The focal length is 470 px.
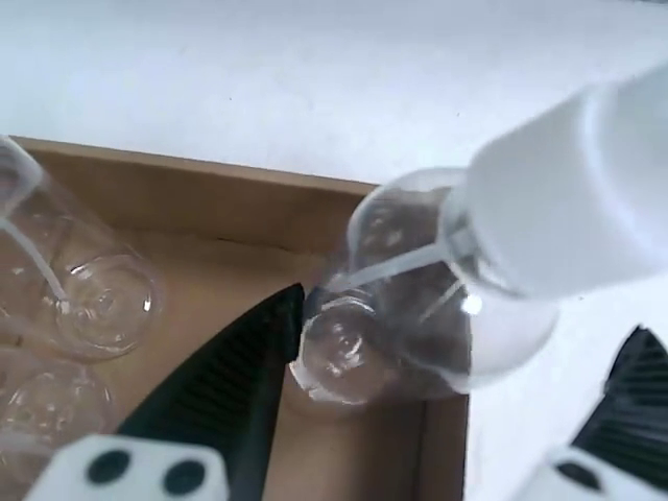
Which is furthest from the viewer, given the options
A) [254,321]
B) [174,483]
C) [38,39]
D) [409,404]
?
[38,39]

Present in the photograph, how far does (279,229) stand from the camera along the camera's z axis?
0.188 meters

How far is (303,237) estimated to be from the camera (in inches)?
7.60

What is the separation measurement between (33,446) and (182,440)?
0.135 meters

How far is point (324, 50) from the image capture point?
24.9 centimetres

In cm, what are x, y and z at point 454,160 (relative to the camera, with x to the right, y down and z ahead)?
(5.2, -4.3, 22.1)

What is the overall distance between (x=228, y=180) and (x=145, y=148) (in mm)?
93

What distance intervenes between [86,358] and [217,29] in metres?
0.179

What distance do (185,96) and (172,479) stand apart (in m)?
0.207

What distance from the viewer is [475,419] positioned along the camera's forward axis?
182 mm

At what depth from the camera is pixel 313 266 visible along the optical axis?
0.208m

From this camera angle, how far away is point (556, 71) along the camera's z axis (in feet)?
0.798

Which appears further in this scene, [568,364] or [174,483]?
[568,364]

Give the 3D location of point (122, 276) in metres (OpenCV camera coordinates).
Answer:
(-0.096, 0.011, 0.206)

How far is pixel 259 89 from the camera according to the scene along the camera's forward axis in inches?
9.38

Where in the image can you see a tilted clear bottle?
[412, 338]

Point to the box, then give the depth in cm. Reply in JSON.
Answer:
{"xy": [210, 199], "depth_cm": 17.2}

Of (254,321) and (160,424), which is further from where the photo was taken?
(254,321)

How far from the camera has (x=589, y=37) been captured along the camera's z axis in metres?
0.253
